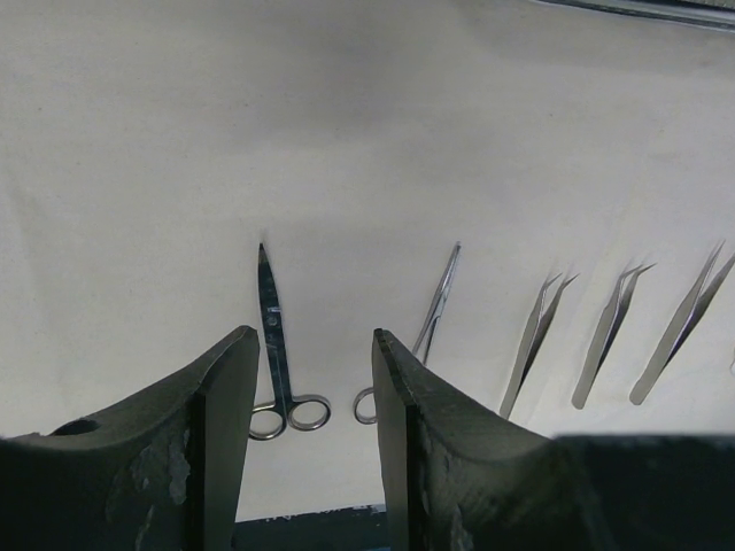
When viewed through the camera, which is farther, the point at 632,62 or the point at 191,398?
the point at 632,62

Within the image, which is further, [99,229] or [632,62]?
[632,62]

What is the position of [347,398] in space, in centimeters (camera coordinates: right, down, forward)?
(-1.3, 7.4, 29.7)

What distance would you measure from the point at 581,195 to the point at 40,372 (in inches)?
11.27

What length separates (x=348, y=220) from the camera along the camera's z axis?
234 mm

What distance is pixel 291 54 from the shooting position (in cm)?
18.8

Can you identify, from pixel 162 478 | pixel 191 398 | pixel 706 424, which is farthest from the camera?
pixel 706 424

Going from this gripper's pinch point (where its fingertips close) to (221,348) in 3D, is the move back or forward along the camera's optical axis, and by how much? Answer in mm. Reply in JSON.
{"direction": "back", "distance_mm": 31}

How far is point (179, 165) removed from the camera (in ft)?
0.648

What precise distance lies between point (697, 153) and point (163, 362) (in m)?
0.299

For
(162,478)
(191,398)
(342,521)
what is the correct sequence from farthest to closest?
(342,521) > (191,398) > (162,478)

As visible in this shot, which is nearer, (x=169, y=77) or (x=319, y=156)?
(x=169, y=77)

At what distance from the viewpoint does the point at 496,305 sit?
289 millimetres

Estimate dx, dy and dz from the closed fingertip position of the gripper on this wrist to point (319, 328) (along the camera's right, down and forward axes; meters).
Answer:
(-0.009, 0.010, 0.115)

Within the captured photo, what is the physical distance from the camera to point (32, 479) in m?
0.040

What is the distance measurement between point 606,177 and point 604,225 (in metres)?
0.029

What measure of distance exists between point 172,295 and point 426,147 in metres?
0.136

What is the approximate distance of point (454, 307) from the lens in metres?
0.281

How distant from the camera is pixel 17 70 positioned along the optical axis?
16.4cm

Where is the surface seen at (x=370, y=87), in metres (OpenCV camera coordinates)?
(0.001, -0.077, 0.204)

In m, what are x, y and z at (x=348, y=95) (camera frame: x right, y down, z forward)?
(-0.008, -0.073, 0.203)

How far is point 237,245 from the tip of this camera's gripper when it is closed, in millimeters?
93

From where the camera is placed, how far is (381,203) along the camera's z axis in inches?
9.21

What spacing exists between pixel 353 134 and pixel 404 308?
0.333 feet

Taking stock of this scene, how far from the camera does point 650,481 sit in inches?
1.30

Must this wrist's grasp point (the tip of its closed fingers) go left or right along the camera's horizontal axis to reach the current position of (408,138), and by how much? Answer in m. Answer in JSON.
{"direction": "right", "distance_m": 0.034}

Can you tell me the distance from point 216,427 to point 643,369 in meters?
0.351
